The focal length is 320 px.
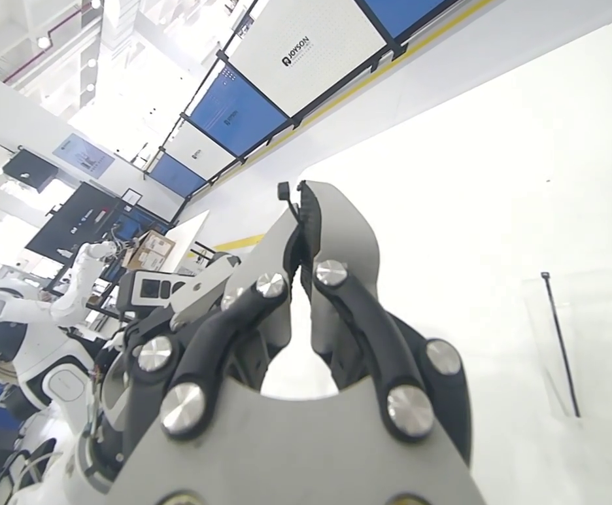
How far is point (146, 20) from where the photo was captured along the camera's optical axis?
435.7 cm

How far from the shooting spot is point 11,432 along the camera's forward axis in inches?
154.47

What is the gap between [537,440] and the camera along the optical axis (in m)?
0.23

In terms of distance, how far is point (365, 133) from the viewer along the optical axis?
1844 millimetres

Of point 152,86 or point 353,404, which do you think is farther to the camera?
point 152,86

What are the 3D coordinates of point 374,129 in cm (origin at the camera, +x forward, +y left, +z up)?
(178.8, -45.3, 80.2)

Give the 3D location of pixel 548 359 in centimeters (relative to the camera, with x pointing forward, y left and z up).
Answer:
(24.2, -18.8, -7.9)

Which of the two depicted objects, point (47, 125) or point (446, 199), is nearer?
point (446, 199)

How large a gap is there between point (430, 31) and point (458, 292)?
88.85 inches

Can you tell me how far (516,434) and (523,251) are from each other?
152mm

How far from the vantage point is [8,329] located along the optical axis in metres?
1.36

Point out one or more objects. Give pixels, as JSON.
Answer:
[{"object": "zip tie", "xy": [283, 193]}]

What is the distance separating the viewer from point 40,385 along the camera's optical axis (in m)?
1.48

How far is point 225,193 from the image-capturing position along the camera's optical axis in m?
3.48

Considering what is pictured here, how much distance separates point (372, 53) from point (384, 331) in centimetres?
263.9

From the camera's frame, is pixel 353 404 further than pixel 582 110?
No

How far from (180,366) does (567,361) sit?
11.04 inches

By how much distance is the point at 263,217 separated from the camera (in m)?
2.37
